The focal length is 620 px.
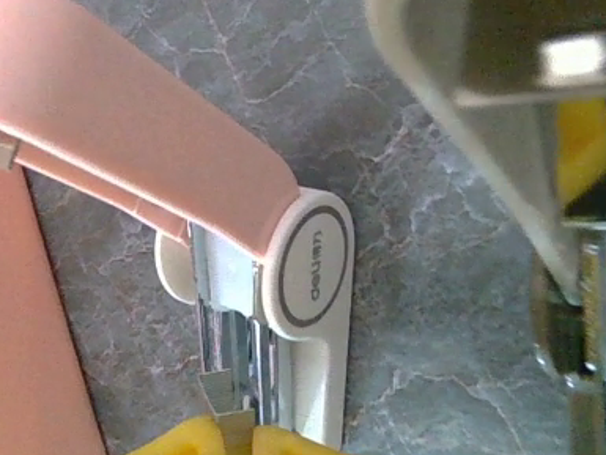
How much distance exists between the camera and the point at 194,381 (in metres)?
0.15

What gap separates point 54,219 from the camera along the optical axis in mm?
172

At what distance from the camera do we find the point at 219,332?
0.348 ft

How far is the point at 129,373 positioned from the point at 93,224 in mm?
42

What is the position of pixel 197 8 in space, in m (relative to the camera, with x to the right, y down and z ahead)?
(-0.022, -0.046, 0.127)

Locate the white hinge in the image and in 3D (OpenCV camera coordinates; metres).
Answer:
(312, 274), at (0.001, 0.008, 0.104)

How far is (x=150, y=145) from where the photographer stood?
0.08 m

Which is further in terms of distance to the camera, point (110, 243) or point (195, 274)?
point (110, 243)

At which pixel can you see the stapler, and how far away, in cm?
(98, 88), 7.2 cm

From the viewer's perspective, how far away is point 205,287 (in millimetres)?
109

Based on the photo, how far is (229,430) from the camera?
8.6 centimetres

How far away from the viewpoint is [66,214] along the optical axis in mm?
168

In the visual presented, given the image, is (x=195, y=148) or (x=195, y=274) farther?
(x=195, y=274)

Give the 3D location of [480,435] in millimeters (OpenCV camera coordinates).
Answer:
(31, 36, 110)

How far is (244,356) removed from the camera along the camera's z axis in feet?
0.34

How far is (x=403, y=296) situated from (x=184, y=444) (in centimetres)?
4.9

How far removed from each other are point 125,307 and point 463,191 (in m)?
0.10

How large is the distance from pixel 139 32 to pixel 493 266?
0.301 feet
